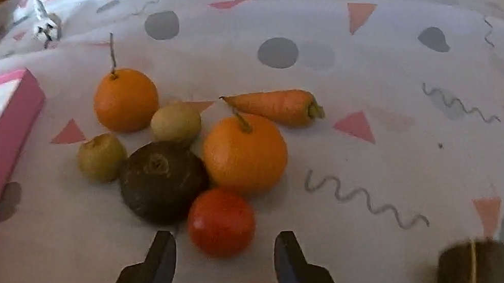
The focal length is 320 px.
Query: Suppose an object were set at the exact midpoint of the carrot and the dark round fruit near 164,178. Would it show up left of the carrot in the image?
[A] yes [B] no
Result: A
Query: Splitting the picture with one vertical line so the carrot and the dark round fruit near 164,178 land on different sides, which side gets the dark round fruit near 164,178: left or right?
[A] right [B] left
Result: B
